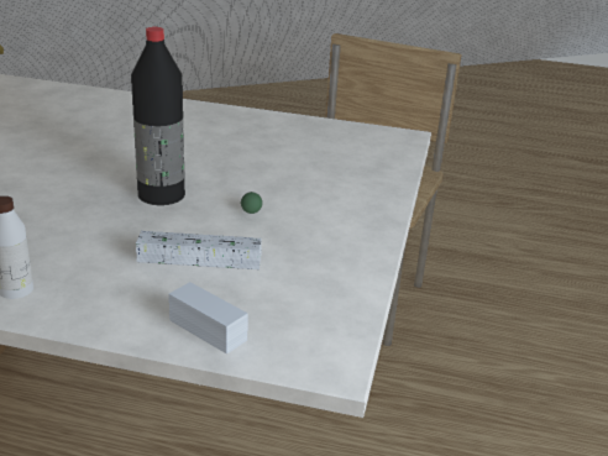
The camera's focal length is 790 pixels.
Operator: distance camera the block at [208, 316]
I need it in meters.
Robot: 1.09 m.
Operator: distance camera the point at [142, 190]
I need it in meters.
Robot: 1.45 m.
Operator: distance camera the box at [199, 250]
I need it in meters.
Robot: 1.27 m.
